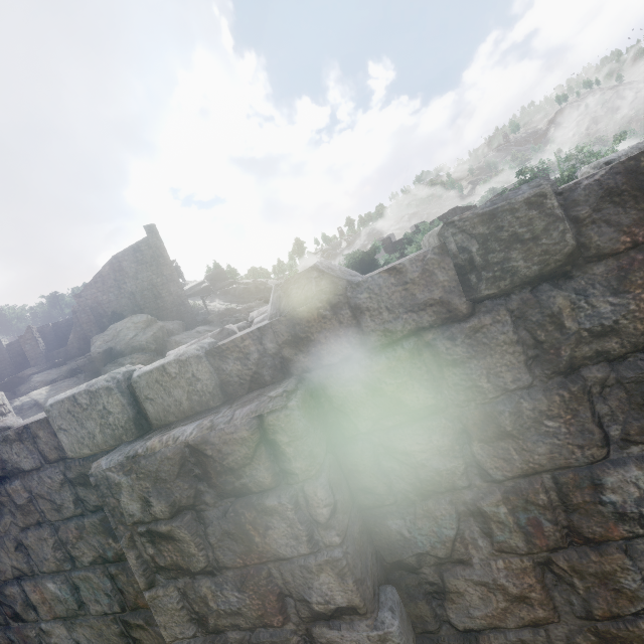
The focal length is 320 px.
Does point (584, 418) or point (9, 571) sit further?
point (9, 571)

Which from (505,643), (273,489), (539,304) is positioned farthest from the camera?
(505,643)

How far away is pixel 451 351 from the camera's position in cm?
148

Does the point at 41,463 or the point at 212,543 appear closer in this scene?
the point at 212,543

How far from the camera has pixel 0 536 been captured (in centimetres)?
256

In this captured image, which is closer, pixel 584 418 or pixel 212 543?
pixel 584 418

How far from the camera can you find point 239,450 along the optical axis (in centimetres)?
149

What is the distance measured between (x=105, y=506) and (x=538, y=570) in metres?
2.27

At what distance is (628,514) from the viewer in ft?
4.73

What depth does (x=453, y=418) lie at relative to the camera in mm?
1536

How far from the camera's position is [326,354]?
162cm

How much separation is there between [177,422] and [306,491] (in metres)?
0.88

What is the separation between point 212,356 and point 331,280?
779 millimetres

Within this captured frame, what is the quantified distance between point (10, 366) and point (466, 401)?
48.9m

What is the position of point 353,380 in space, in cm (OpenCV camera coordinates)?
(16, 30, 162)

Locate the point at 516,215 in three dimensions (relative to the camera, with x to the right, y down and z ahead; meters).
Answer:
(0.79, -0.43, 1.31)

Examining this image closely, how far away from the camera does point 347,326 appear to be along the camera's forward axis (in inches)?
61.8

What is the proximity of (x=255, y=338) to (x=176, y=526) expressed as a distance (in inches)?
41.3

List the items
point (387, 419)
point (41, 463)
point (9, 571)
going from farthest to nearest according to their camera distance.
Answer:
point (9, 571), point (41, 463), point (387, 419)

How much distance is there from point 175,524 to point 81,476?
1049mm

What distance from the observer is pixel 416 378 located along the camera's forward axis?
1.54 metres

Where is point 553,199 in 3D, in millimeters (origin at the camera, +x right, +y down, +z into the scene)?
(918, -484, 1274)

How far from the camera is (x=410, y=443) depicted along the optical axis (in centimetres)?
161
